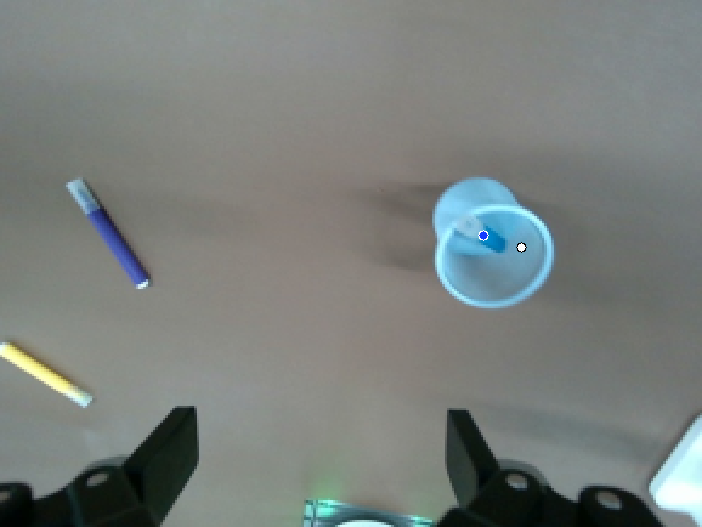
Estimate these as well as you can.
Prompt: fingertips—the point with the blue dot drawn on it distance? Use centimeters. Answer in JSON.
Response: {"estimate_cm": 21.4}

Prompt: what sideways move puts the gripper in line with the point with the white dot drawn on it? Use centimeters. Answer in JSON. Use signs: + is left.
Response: {"left_cm": -16.6}

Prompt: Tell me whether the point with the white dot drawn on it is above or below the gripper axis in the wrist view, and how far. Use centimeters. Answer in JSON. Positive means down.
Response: {"down_cm": -5.0}

